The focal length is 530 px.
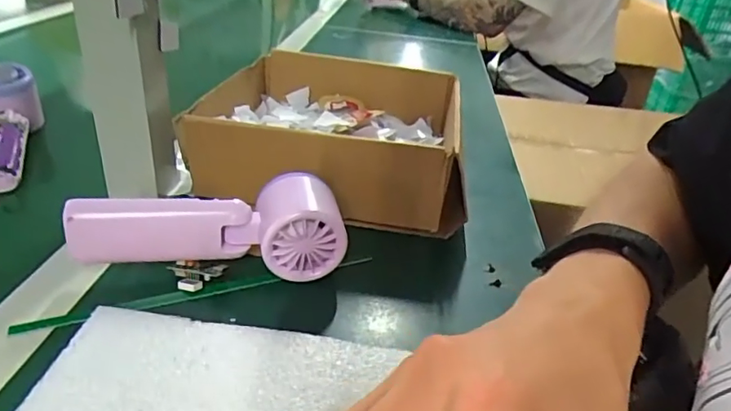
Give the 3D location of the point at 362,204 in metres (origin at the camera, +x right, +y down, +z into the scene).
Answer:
(-0.002, -0.001, 0.407)

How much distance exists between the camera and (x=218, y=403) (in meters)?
0.256

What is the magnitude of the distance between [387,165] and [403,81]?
208mm

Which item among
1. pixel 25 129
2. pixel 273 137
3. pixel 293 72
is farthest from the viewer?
pixel 293 72

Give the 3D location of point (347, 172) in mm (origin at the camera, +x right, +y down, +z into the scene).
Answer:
(-13, -25, 395)

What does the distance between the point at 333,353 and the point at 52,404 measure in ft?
0.439

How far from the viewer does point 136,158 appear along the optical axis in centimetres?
40.2

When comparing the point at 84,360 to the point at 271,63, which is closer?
the point at 84,360

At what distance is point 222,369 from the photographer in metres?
0.272

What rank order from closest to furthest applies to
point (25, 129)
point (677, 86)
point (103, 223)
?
point (103, 223) → point (25, 129) → point (677, 86)

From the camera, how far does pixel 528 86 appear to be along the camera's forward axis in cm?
119.7

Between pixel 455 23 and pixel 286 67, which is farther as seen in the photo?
pixel 455 23

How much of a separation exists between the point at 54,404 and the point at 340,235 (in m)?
0.174

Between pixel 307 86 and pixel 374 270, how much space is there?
26.9cm

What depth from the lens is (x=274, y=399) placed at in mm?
259

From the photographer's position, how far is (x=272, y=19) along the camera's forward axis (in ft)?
8.019

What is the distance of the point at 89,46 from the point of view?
355 mm

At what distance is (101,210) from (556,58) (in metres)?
1.078

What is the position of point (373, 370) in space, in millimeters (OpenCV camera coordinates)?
(4, 87, 280)

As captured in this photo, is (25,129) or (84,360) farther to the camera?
(25,129)

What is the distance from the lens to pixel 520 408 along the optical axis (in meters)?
0.153

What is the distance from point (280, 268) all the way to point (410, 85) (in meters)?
0.298

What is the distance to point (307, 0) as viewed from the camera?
70.66 inches
